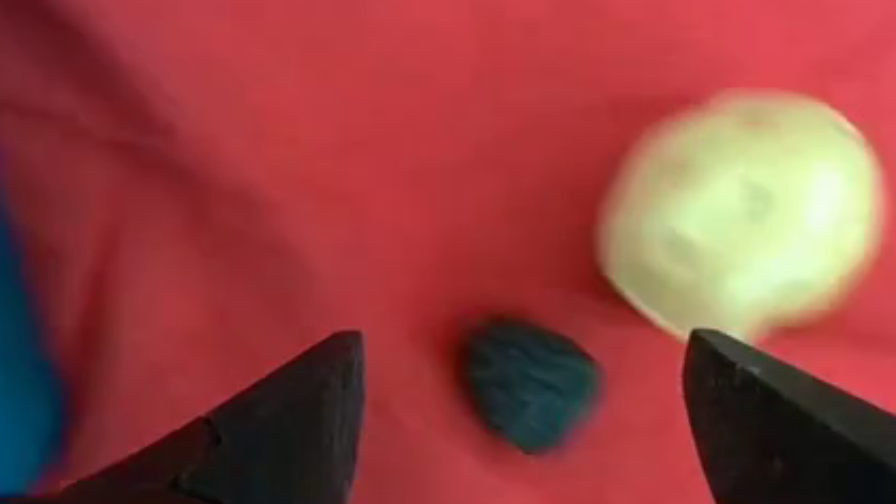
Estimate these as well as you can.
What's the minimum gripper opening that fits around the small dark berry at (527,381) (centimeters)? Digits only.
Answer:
2.9
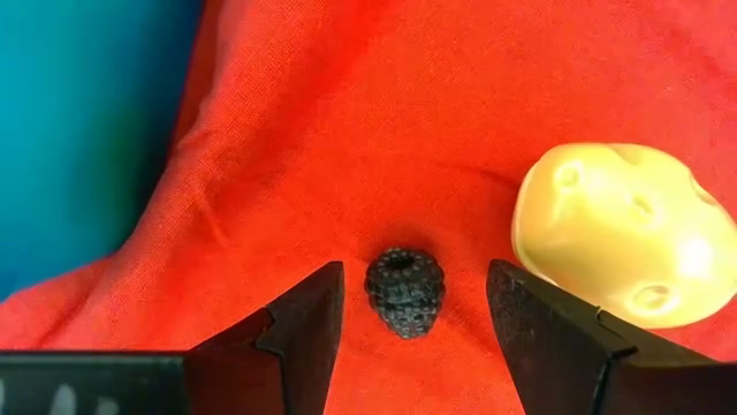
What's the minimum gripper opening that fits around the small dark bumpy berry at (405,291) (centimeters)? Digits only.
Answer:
2.3
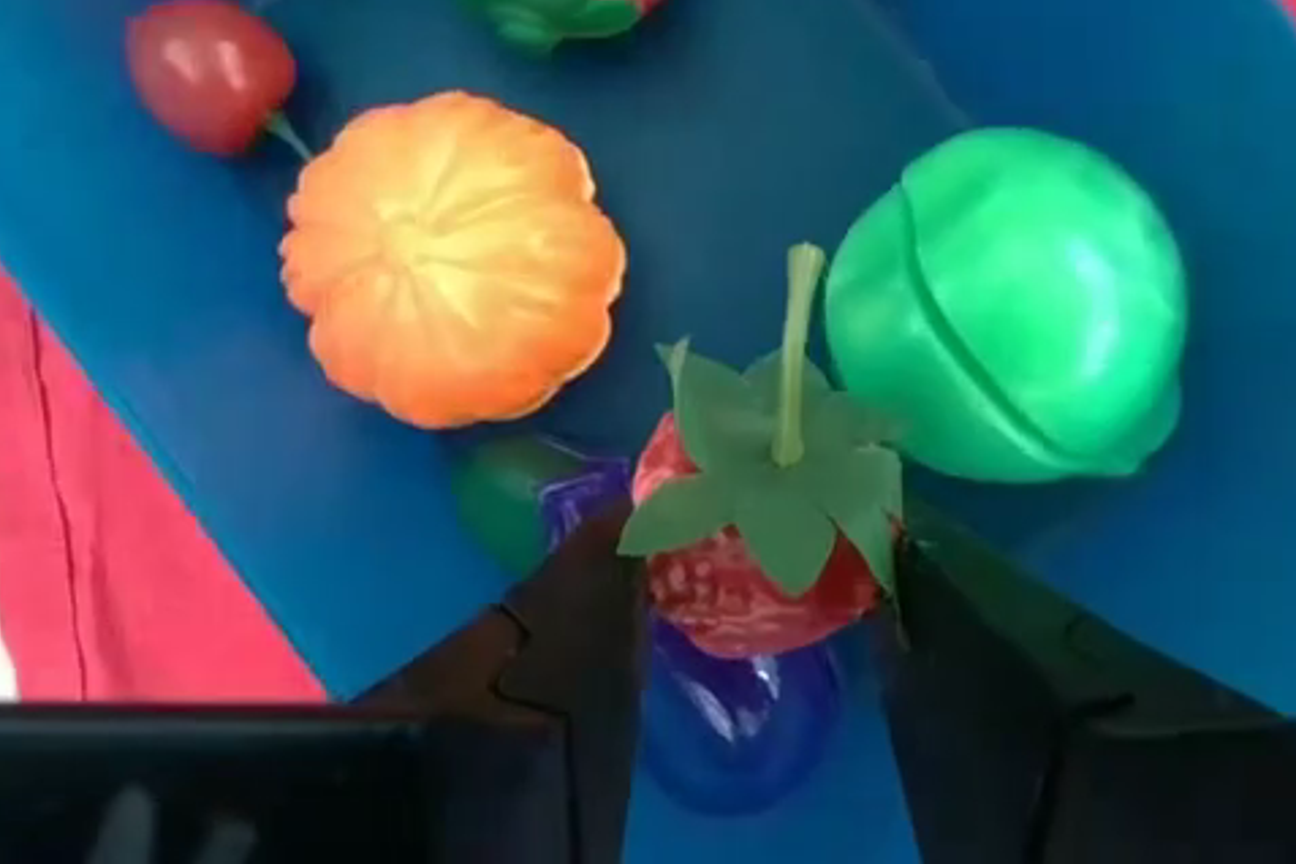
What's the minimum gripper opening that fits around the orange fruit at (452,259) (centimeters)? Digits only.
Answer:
4.4
